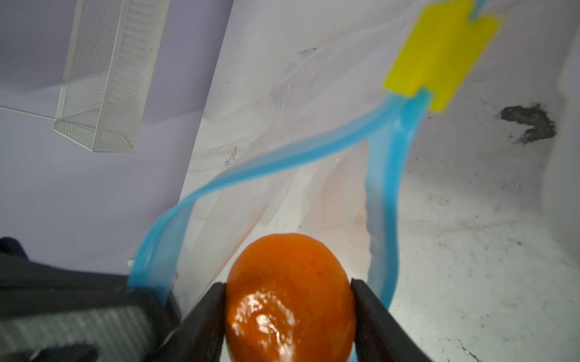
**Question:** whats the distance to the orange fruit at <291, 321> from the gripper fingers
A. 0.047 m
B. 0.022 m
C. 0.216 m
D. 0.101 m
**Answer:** B. 0.022 m

